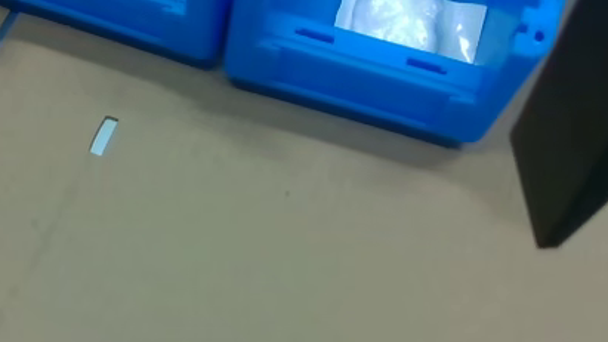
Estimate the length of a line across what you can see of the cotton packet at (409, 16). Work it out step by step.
Actual span ≈ 8.1 cm
Endpoints: (344, 0), (480, 35)
Apparent span = √((480 − 344)² + (35 − 0)²) = 140 px
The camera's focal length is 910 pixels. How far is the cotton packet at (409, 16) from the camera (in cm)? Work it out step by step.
Depth = focal length × actual span ÷ apparent span = 910 × 8.1 ÷ 140 = 52.6 cm
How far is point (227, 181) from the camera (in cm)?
50.1
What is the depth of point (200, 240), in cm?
48.1
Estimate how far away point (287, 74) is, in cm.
50.2
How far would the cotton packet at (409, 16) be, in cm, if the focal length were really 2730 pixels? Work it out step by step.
Depth = focal length × actual span ÷ apparent span = 2730 × 8.1 ÷ 140 = 157.9 cm
